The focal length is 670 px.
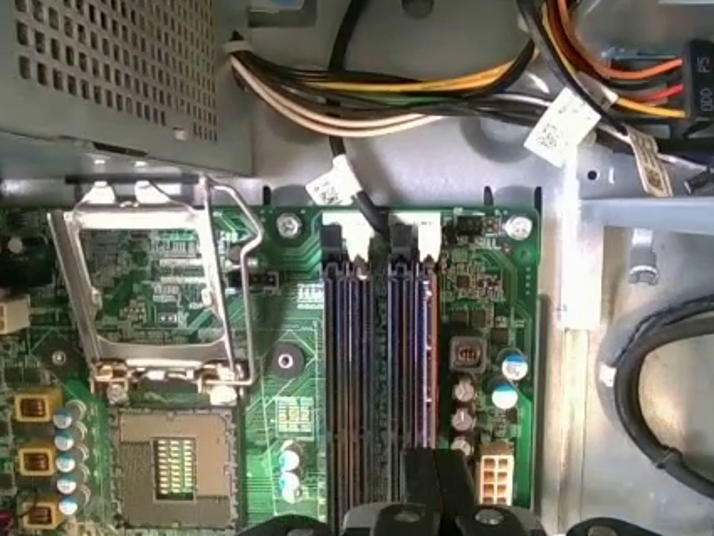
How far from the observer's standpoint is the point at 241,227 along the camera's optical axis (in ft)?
0.684

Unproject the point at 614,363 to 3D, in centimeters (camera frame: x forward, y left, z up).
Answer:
(22.3, -8.8, -3.3)

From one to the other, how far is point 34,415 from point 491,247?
15.6 cm

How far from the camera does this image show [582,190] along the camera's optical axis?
0.687ft

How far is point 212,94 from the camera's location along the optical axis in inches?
6.98

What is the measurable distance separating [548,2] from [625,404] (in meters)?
0.132

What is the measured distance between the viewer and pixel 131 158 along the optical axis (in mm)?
126

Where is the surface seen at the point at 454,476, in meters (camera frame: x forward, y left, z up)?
(0.143, -0.021, -0.046)

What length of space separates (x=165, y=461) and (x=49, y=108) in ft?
0.509

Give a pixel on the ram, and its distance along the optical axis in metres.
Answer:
(420, 365), 0.206 metres

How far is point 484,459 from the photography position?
8.03 inches

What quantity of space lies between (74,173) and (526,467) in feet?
0.548

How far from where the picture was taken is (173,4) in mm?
148

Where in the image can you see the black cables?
[634, 402]

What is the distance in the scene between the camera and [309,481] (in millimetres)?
220

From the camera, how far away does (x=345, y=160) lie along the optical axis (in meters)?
0.208
